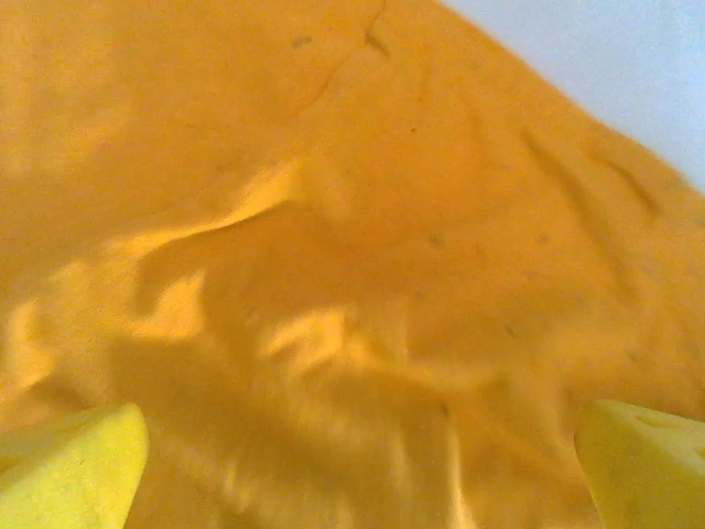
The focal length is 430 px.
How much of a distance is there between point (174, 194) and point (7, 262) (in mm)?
53

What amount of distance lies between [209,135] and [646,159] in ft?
0.54

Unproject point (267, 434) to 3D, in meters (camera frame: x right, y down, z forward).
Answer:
(-0.027, 0.054, 0.137)

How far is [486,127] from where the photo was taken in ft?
0.51

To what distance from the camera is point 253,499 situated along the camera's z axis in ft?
0.45

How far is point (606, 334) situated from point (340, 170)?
11.6 centimetres

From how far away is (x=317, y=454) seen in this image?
14.1 centimetres

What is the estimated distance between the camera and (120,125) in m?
0.14

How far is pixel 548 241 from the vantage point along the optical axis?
0.521 feet

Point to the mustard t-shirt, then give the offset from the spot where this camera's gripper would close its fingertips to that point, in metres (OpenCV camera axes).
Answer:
[353,220], offset (-0.002, -0.049, 0.050)

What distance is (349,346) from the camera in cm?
14.4

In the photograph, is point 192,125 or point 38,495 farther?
point 192,125

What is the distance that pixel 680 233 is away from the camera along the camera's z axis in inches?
6.65

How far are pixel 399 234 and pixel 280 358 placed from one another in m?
0.06

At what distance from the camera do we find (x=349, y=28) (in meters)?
0.15

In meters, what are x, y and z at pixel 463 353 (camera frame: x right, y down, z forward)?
(0.038, 0.031, 0.151)

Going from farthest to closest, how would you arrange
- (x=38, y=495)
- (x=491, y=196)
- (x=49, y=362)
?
(x=491, y=196)
(x=49, y=362)
(x=38, y=495)

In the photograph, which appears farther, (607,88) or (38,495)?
(607,88)
